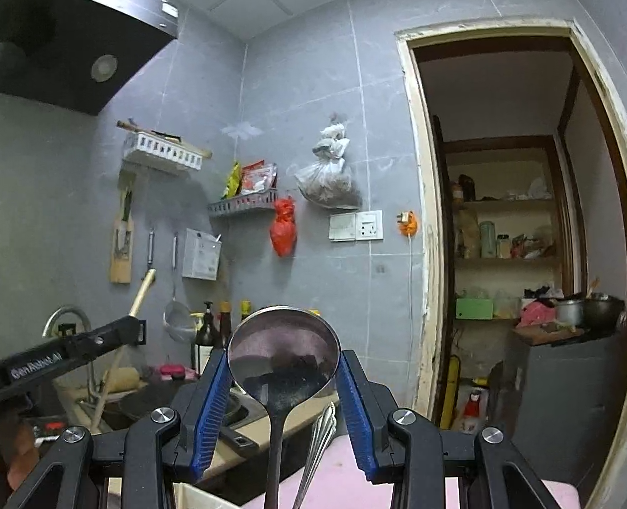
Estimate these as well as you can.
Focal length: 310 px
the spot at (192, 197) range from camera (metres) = 1.051
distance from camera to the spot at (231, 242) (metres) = 1.188
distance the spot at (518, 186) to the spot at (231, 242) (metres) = 1.910
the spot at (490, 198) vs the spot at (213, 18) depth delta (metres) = 0.708
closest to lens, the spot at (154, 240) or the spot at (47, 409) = spot at (47, 409)
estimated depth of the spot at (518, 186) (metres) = 1.768
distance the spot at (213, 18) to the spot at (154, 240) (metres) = 1.138
